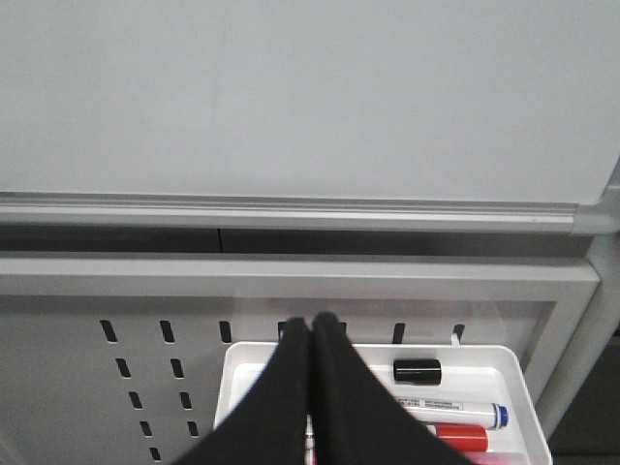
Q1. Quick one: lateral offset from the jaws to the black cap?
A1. right: 69 millimetres

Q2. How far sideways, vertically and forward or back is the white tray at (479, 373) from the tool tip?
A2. right: 116 millimetres, down: 143 millimetres, forward: 173 millimetres

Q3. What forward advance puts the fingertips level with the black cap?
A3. 175 millimetres

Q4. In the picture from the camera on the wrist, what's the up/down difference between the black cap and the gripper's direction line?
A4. down: 143 millimetres

